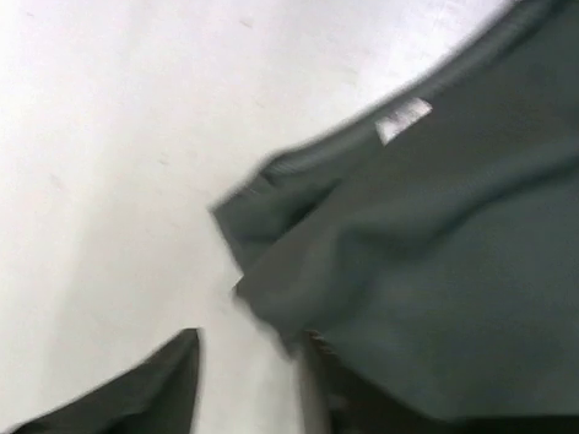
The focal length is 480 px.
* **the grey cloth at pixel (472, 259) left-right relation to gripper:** right
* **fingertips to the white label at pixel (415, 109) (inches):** 4.9
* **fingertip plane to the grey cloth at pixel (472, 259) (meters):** 0.045
